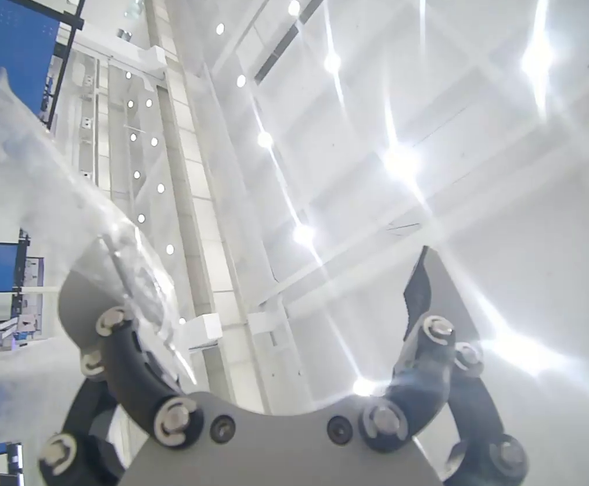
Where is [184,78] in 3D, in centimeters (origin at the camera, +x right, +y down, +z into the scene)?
(-248.8, -372.2, 595.0)

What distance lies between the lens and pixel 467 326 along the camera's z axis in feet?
0.287

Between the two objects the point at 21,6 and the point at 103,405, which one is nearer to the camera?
the point at 103,405

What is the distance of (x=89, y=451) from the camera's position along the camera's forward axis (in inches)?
2.64

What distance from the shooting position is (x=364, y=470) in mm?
55

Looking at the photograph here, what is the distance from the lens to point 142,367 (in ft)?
0.233

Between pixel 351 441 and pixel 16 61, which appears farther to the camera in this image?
pixel 16 61

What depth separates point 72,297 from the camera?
0.255 feet

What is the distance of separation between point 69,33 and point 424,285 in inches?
98.96

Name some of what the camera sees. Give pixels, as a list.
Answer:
- clear tape (48, 176)

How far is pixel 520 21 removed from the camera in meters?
2.674

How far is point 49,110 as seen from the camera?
197.1cm

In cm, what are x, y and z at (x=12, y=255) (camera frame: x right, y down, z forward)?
(-309.6, 14.8, 277.5)

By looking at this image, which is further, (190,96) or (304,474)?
(190,96)

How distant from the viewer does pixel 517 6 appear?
266.7cm

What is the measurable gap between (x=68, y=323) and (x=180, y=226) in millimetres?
5973

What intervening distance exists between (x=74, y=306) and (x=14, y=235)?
392.2cm

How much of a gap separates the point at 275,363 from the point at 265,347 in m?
0.327
